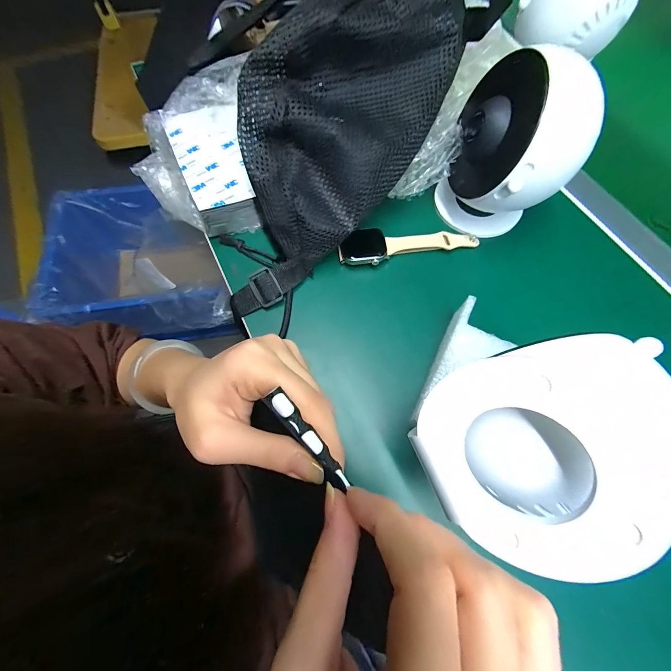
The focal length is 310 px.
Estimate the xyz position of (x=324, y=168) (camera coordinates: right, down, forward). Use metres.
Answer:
(-0.009, -0.130, 0.237)

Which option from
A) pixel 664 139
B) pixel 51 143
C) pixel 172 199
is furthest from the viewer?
pixel 51 143

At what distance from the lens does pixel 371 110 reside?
9.43 inches

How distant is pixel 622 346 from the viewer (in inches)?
5.71

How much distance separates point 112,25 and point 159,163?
1.997 metres

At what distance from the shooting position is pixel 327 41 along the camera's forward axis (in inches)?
8.30

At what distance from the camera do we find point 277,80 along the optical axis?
20.9cm

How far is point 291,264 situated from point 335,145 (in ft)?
0.323

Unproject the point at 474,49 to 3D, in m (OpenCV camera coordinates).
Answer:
(0.139, -0.285, 0.304)

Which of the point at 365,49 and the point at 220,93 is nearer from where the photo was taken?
the point at 365,49

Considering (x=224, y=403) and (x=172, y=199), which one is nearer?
(x=224, y=403)

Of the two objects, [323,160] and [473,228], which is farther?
[473,228]

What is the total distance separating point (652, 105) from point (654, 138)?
0.175 feet

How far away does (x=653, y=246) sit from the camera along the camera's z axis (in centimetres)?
28.4

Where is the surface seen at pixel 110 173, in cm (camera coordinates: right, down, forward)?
(-87.1, -62.8, 118.5)

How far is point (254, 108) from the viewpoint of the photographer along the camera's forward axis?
0.210m

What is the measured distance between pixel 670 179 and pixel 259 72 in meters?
0.611

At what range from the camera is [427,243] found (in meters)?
0.288

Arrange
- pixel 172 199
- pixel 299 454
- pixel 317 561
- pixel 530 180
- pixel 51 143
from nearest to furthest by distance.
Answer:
pixel 317 561, pixel 299 454, pixel 530 180, pixel 172 199, pixel 51 143

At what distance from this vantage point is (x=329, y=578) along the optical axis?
0.097 meters

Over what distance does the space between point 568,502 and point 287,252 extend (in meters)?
0.234

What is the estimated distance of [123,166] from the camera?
122.5 centimetres

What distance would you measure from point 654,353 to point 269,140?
260 mm
